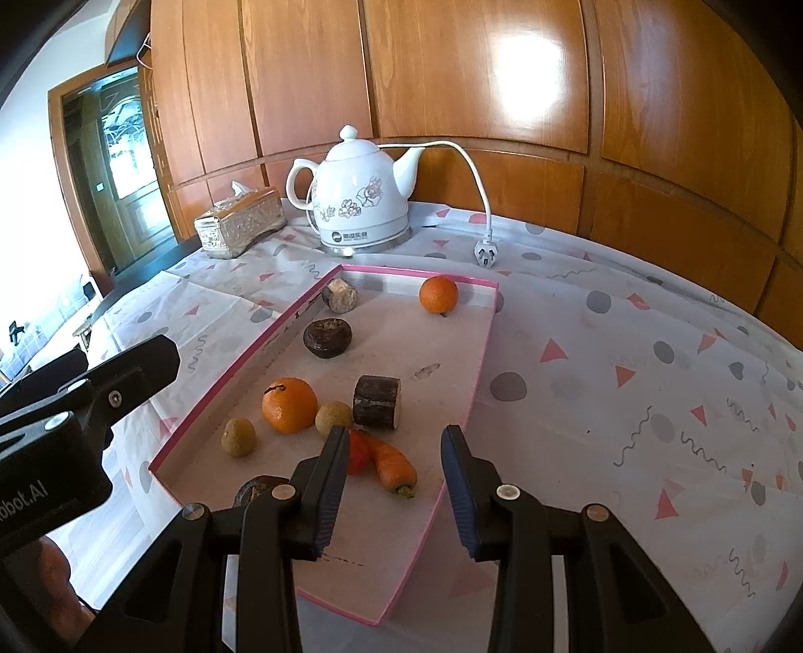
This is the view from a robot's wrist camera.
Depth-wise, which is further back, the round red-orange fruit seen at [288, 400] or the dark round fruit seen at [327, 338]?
the dark round fruit
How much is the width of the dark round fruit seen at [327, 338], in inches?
1.7 inches
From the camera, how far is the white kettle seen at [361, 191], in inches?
15.2 inches
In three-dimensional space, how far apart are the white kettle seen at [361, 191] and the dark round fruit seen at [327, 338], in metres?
0.245 metres
